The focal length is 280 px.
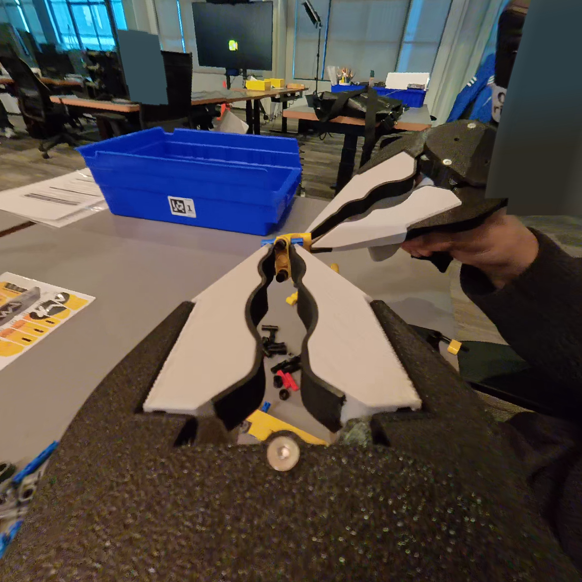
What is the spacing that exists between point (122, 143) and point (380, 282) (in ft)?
1.52

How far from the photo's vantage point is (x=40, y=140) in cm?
360.2

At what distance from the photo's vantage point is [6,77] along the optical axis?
114.99 inches

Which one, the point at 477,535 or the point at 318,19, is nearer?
the point at 477,535

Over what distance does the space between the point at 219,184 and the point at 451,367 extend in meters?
0.36

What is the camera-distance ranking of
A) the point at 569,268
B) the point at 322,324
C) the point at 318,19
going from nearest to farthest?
1. the point at 322,324
2. the point at 569,268
3. the point at 318,19

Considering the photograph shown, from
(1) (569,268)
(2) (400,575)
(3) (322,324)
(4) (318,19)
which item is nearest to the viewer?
(2) (400,575)

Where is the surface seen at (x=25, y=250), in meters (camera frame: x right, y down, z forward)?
(-0.344, -0.054, 0.354)

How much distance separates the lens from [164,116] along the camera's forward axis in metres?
1.79

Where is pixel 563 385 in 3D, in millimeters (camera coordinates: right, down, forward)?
(236, 80, 253)

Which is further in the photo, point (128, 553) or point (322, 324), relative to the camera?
point (322, 324)

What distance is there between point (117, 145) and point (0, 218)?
20.7 cm

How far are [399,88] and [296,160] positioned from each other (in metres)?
2.14

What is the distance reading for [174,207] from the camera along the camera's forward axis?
412 mm

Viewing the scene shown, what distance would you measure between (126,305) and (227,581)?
0.976 feet

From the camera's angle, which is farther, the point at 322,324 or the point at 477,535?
the point at 322,324

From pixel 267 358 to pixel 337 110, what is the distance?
1.46 m

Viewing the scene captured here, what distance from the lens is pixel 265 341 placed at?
0.25m

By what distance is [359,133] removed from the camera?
1.42m

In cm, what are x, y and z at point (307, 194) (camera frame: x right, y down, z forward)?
(15.1, -90.1, 254.6)

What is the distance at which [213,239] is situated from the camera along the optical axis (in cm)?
40.3

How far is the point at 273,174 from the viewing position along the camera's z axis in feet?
1.77

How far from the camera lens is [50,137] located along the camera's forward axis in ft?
10.52
